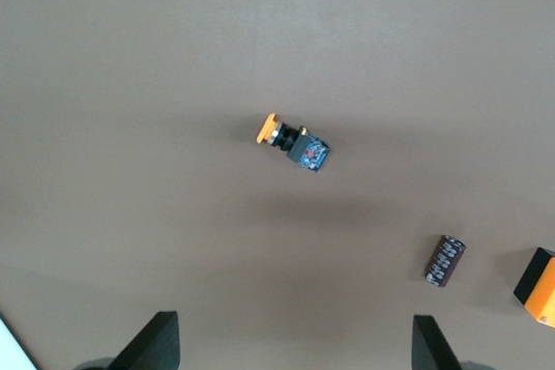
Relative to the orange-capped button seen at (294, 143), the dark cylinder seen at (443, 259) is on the right in the image.
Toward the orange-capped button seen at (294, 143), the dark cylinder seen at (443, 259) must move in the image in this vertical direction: up.
